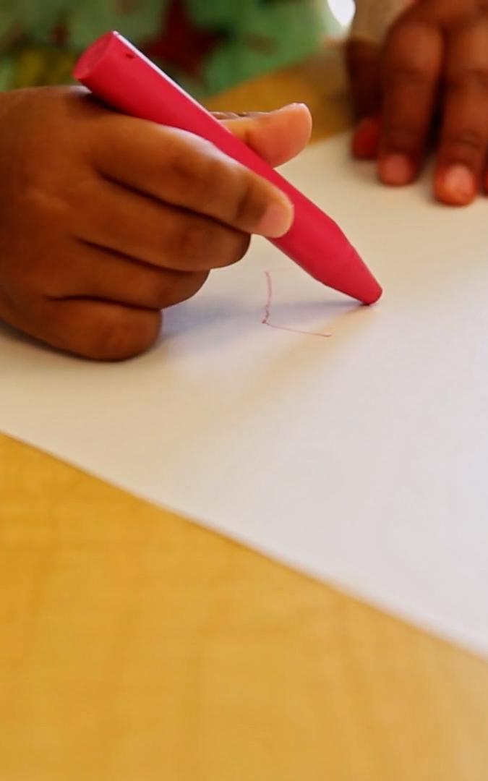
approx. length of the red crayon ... 3.7 inches
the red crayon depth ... 12.6 inches
